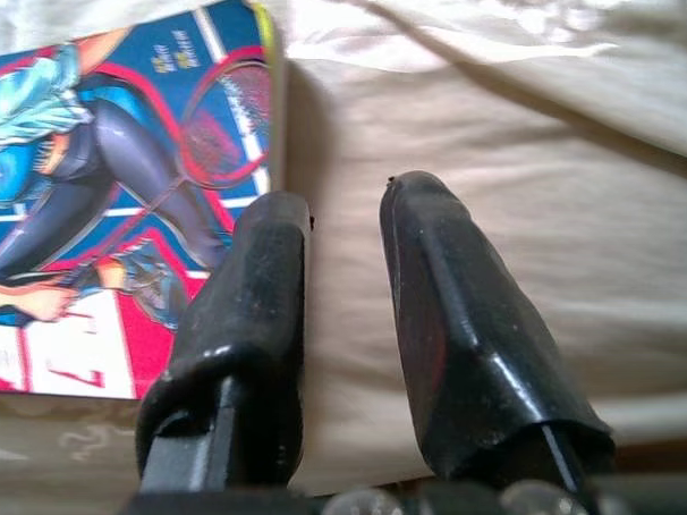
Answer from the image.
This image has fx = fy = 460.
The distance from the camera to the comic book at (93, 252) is 18.0 cm.
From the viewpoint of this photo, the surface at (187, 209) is 17.3 cm away.
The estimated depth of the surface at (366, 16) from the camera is 18.0 cm.
